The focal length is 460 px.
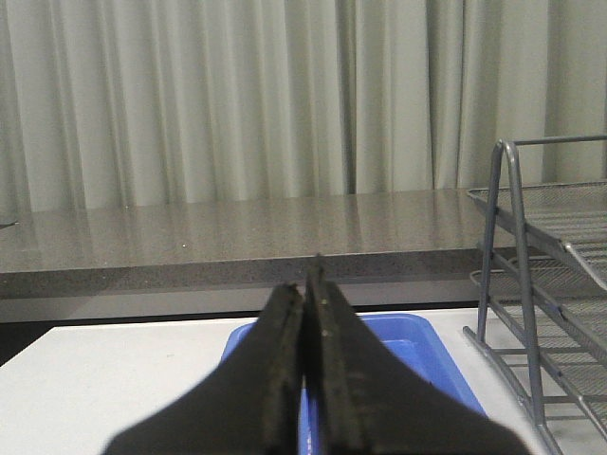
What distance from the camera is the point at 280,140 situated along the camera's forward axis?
4.400ft

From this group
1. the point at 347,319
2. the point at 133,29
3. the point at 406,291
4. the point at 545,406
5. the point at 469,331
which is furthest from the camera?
the point at 133,29

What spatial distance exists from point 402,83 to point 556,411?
0.976 metres

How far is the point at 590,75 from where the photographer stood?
125.3 cm

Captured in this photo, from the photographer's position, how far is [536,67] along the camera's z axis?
1251 mm

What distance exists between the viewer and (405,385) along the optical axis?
0.074 metres

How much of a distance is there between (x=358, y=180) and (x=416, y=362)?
83.4 centimetres

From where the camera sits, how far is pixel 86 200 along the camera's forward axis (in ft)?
4.475

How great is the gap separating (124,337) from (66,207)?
84.9 cm

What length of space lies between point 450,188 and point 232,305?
80.3 cm

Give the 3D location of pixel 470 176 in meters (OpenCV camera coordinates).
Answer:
(0.475, -0.085, 1.331)

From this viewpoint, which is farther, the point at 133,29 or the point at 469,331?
the point at 133,29

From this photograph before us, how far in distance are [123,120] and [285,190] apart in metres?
0.499

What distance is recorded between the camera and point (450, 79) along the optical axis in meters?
1.277

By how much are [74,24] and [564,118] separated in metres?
1.371

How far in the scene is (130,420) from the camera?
19.65 inches

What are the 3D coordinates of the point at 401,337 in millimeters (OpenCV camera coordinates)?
(130, 175, 622)

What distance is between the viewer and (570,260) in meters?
0.371

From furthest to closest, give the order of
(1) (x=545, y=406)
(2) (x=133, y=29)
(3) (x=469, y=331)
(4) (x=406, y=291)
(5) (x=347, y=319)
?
1. (2) (x=133, y=29)
2. (4) (x=406, y=291)
3. (3) (x=469, y=331)
4. (1) (x=545, y=406)
5. (5) (x=347, y=319)

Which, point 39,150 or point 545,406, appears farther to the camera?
point 39,150

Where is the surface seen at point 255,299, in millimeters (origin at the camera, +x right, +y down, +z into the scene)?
(-78, 149, 747)

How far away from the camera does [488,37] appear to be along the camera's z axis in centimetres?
126.8
